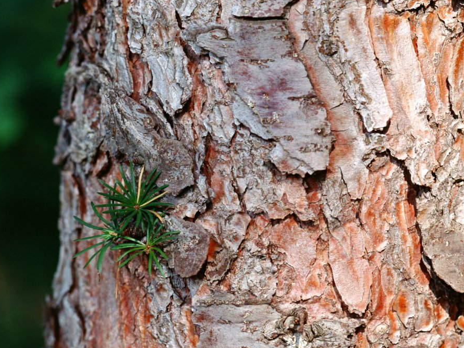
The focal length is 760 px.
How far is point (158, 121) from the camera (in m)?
0.45
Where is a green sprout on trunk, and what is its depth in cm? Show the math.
Position in the image: (130, 221)
Edge pixels: (100, 273), (155, 169)
Apparent size = √((155 - 100)² + (273 - 169)²) = 118 px
Physical size ≈ 7.0 cm
Distance = focal length · physical size / apparent size = 760 · 7.0 / 118 = 45.1 cm
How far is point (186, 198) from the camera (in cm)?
44.8
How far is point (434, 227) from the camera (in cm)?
45.3
